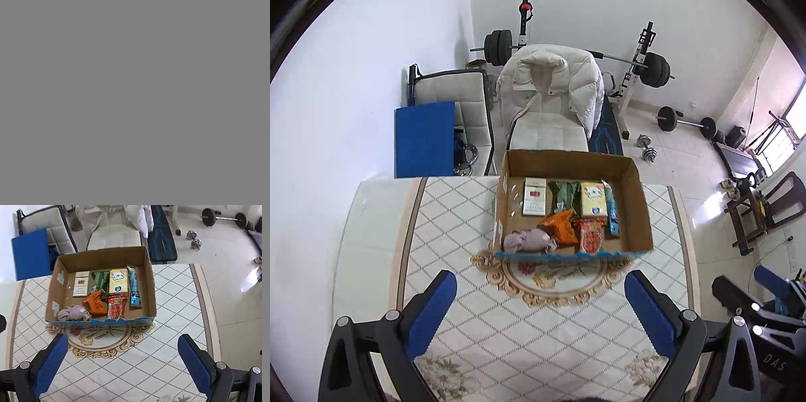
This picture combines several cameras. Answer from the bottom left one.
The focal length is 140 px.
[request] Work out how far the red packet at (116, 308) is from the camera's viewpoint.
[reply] 47.0 cm.
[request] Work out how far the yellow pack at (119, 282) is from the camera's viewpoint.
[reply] 48.7 cm.
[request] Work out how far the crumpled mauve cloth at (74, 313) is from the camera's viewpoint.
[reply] 45.8 cm.
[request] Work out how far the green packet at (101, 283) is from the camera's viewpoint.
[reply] 49.9 cm.
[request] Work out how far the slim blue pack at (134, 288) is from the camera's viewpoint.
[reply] 49.2 cm.
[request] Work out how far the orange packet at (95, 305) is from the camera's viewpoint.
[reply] 46.6 cm.
